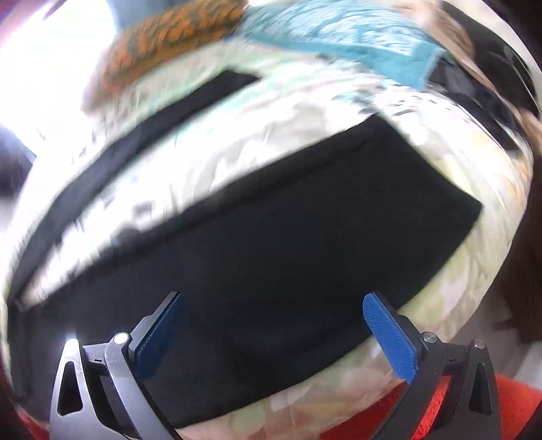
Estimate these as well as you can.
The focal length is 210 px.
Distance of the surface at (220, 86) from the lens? ~27.6 cm
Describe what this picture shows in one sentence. A gripper with blue-padded fingers is positioned over a piece of black clothing spread out on a bed with a pale patterned cover, with pillows or cushions blurred in the background.
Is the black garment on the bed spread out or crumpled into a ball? It is spread out flat.
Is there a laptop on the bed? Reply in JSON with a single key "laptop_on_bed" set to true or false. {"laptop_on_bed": false}
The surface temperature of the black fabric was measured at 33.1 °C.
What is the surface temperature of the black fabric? 33.1 °C
